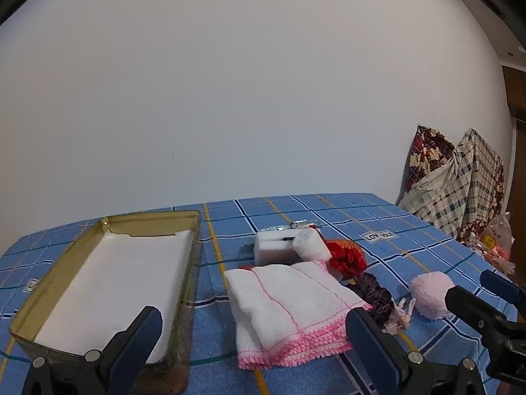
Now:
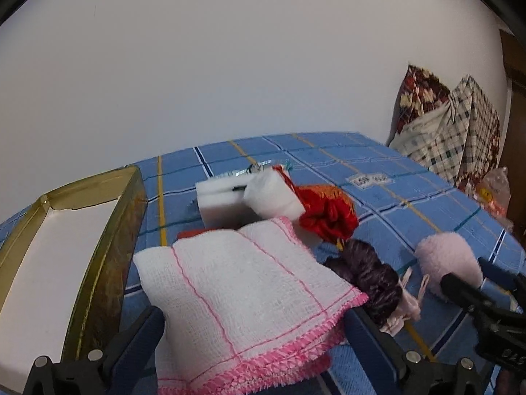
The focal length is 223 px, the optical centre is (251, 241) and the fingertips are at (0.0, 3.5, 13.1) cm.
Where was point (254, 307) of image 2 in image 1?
[309, 305]
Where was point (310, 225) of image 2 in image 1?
[336, 265]
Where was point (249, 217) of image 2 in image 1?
[293, 258]
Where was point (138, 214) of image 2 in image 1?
[198, 250]
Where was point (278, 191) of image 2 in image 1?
[317, 242]
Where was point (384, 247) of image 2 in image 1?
[385, 283]
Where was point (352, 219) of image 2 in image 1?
[363, 263]
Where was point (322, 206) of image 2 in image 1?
[343, 253]
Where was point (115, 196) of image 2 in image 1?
[172, 232]
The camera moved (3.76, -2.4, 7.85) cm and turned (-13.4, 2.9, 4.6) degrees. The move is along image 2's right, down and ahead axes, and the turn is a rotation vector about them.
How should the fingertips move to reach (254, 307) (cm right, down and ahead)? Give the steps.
In image 1: (309, 305)
Lens distortion: small
Corrected for the turn = (309, 305) rotated by (13.4, -2.9, -4.6) degrees = (298, 247)
Disparity in y = 247 - 307 = -60 px
Pixels from centre = 247 - 241 = 6 px
Depth = (focal length * move down - pixels from centre * move ahead) / disparity = (223 * (-2.4) - 6 * 7.85) / (-60) = (-535.2 - 47.1) / (-60) = -582.3 / (-60) = 9.7 cm
Right of the camera = (x - centre x) * depth / focal length = (254 - 251) * 9.7 / 223 = 0.1 cm
Down from the camera = (y - centre y) * depth / focal length = (307 - 241) * 9.7 / 223 = 2.9 cm
Offset = (right, down, depth) - fingertips = (0.1, 2.9, 9.7) - (0.0, 3.5, 13.1) = (0.1, -0.6, -3.4) cm
Between the fingers? maybe
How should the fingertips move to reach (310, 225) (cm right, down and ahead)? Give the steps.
In image 1: (336, 265)
Lens distortion: too large to triangulate
Depth by eye ≈ 16.6 cm
Right of the camera = (x - centre x) * depth / focal length = (310 - 251) * 16.6 / 223 = 4.4 cm
Down from the camera = (y - centre y) * depth / focal length = (225 - 241) * 16.6 / 223 = -1.2 cm
Offset = (right, down, depth) - fingertips = (4.4, -1.2, 16.6) - (0.0, 3.5, 13.1) = (4.4, -4.7, 3.5) cm
Between the fingers? no
